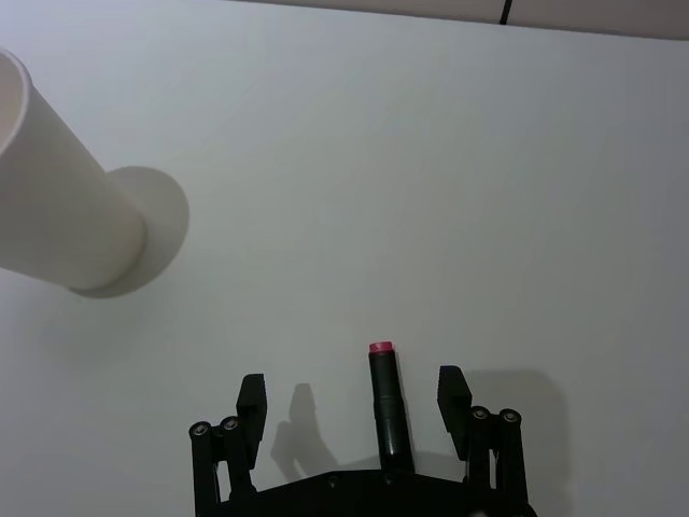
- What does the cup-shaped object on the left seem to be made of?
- Paper or plastic
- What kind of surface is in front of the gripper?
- A plain white, flat surface
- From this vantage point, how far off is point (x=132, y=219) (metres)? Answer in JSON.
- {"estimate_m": 0.257}
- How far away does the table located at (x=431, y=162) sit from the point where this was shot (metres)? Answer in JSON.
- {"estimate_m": 0.288}
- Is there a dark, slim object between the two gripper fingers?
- Yes, a dark, slim object lies between the fingers.
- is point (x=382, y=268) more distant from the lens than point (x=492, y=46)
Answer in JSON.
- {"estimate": false}
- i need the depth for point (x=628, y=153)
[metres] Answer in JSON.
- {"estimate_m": 0.279}
